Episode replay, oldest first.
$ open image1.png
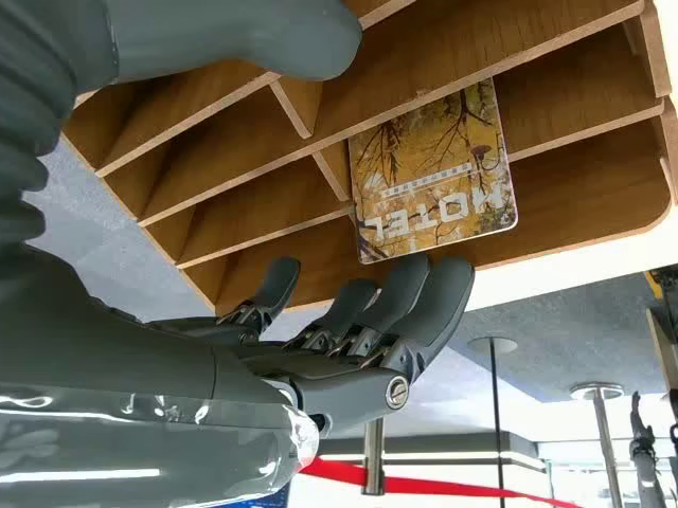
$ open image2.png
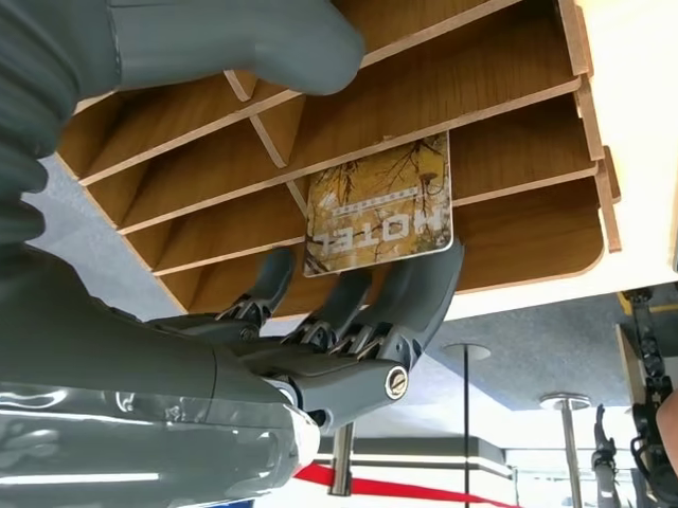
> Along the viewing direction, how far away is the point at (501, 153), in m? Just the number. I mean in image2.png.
0.146
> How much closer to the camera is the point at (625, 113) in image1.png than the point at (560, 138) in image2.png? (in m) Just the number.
0.021
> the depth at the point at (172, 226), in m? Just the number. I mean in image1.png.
0.215
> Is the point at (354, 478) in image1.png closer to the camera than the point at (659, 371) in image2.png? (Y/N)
Y
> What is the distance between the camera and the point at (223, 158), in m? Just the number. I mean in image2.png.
0.189
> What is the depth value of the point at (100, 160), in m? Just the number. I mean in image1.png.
0.183
